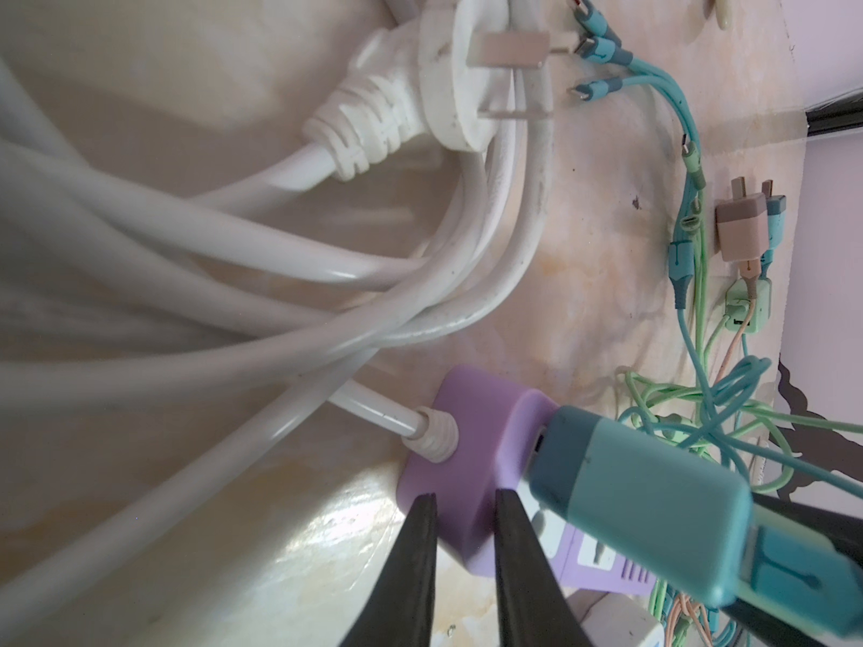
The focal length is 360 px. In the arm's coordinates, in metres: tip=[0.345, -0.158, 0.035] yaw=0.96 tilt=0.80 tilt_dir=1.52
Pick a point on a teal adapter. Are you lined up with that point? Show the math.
Teal adapter: pixel (639, 492)
Spot straight below the gripper: (459, 516)
Error right in the picture ~ 0.027 m
Error up in the picture ~ 0.010 m
Picture right, in the arm's axes = (cos(yaw), sin(yaw)) = (cos(0.96), sin(0.96)) = (0.574, 0.819)
Picture up, in the arm's axes = (-sin(yaw), cos(yaw)) = (-0.819, 0.574)
Move = error right * picture right + error up * picture up = 0.027 * (0.574, 0.819) + 0.010 * (-0.819, 0.574) = (0.007, 0.028) m
Target = tip + move = (0.345, -0.158) + (0.007, 0.028) = (0.352, -0.130) m
Distance to move = sqrt(0.007**2 + 0.028**2) = 0.029 m
Lined up (within 0.02 m)? 0.029 >= 0.02, so no
